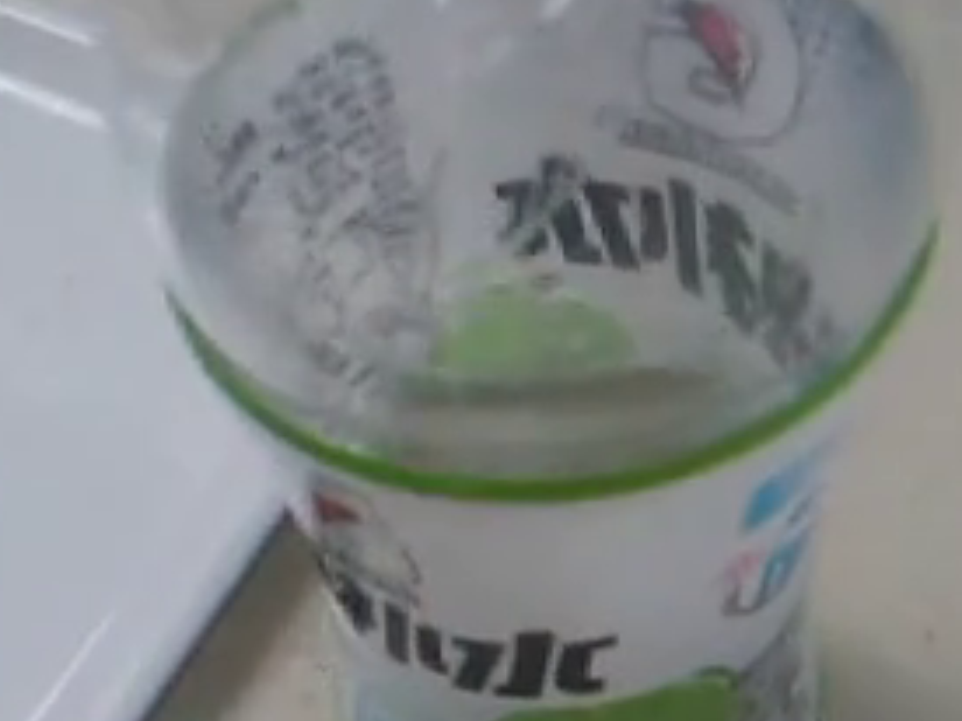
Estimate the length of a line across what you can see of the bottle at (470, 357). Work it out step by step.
Physical span ≈ 6.0 cm
Edge pixels: (194, 357), (876, 357)
Span in the image = 876 - 194 = 682 px
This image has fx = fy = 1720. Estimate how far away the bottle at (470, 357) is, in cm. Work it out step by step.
Depth = focal length × physical span / span in the image = 1720 × 6.0 / 682 = 15.1 cm
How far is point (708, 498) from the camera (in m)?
0.156
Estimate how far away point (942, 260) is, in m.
0.330
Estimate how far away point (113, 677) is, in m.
0.299
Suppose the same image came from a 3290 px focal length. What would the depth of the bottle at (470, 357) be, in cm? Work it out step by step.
Depth = focal length × physical span / span in the image = 3290 × 6.0 / 682 = 28.9 cm
